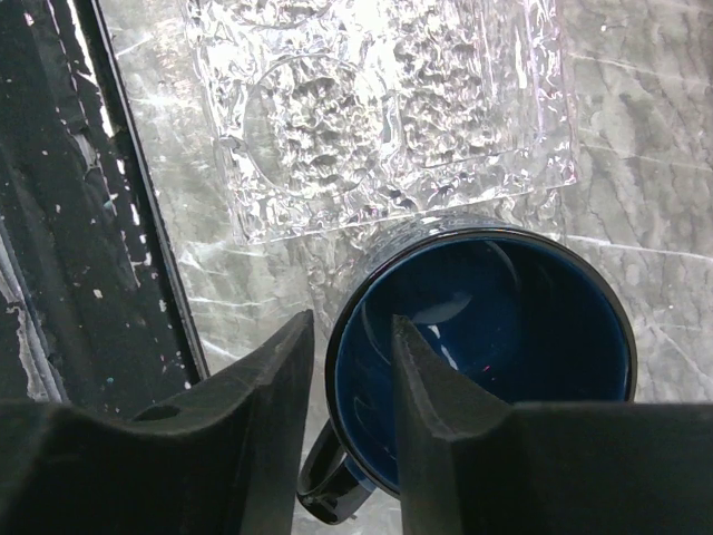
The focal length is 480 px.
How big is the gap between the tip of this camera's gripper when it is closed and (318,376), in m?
0.09

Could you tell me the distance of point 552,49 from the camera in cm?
20.2

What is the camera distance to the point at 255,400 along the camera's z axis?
0.08m

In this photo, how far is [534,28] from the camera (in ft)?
0.66

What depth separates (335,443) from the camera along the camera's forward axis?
0.18 meters

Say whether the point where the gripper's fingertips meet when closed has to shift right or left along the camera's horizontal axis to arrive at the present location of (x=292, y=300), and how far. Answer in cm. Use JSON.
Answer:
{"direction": "left", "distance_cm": 2.8}

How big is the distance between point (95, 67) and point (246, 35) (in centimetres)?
6.6

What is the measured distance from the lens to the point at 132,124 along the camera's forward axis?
21.1 centimetres

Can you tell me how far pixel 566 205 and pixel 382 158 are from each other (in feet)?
0.28

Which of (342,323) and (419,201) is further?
(419,201)

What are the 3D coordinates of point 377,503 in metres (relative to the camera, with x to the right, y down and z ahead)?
(0.011, 0.120, 0.246)

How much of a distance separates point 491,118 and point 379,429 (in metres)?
0.14

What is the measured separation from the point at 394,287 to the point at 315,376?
0.06m

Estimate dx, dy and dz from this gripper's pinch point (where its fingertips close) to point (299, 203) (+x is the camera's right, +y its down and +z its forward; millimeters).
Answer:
(-24, -47, 67)

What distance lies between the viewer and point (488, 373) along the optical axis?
0.20 m

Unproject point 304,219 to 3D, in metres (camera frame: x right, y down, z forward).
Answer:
(-0.023, -0.022, 0.218)

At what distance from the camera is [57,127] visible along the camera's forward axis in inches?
8.27

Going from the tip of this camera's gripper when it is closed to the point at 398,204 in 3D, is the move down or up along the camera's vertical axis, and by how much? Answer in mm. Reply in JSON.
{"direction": "up", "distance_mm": 46}

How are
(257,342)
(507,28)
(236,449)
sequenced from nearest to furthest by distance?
1. (236,449)
2. (507,28)
3. (257,342)

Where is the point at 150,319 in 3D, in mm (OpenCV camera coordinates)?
(-96, 24, 227)

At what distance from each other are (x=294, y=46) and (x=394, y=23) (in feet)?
0.14

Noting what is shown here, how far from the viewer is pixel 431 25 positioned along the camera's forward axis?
0.20m

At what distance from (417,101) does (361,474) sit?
0.15 metres

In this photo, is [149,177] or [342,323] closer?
[342,323]

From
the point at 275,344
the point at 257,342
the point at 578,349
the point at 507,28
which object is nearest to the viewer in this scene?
the point at 275,344

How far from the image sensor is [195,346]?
0.756ft

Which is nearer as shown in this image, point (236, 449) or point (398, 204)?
point (236, 449)
